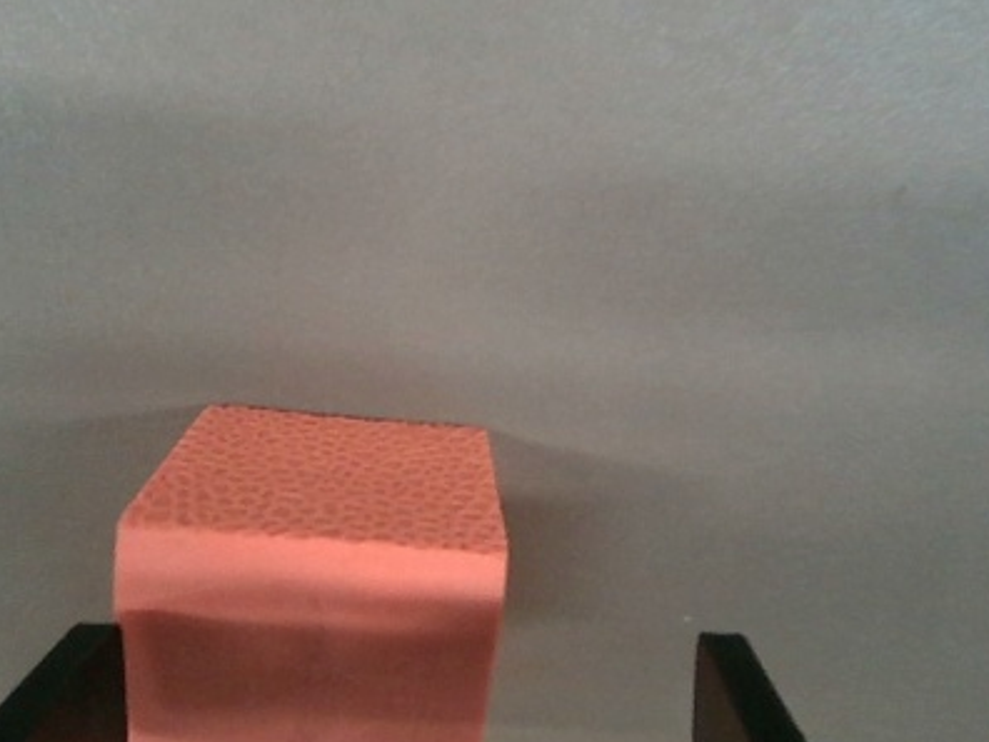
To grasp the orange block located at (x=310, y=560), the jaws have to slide left.
